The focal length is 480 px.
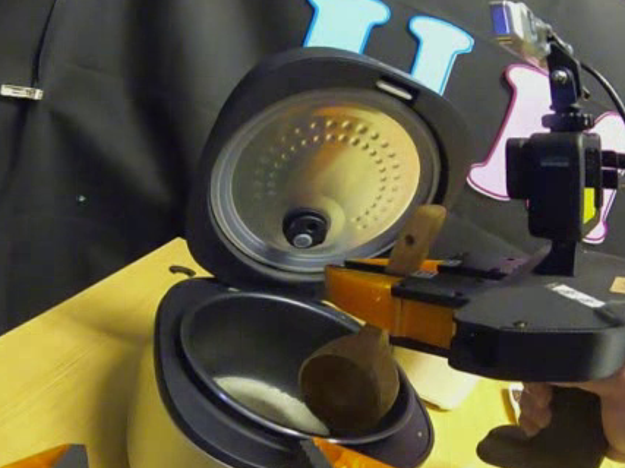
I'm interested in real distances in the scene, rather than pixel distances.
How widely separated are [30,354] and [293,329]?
0.278 m

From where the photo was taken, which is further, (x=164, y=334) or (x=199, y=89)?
(x=199, y=89)

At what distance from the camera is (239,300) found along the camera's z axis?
41.8 cm

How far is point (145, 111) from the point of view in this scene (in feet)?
2.809

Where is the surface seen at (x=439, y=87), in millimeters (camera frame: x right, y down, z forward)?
(261, -317, 853)

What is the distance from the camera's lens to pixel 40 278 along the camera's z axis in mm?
875

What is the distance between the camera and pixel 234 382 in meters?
0.446

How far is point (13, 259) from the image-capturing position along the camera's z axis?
0.837 meters

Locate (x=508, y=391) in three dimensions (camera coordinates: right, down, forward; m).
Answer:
(0.384, 0.322, 0.781)

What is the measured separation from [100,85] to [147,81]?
0.097 metres

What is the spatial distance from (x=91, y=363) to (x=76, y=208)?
0.559m

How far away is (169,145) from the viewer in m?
0.868

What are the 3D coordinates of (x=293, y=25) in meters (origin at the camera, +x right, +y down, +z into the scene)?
(-0.016, -0.466, 0.846)

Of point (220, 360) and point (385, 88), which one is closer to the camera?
point (385, 88)

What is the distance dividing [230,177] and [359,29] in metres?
0.629

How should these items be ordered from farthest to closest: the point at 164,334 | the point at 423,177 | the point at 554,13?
the point at 554,13 > the point at 423,177 > the point at 164,334

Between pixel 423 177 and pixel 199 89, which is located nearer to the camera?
pixel 423 177

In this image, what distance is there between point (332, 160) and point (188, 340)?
0.209 metres

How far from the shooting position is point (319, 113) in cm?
36.2

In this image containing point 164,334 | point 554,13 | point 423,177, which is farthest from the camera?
point 554,13

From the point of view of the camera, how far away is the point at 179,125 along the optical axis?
33.81 inches

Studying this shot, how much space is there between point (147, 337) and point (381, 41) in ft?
2.407

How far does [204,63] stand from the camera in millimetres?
837
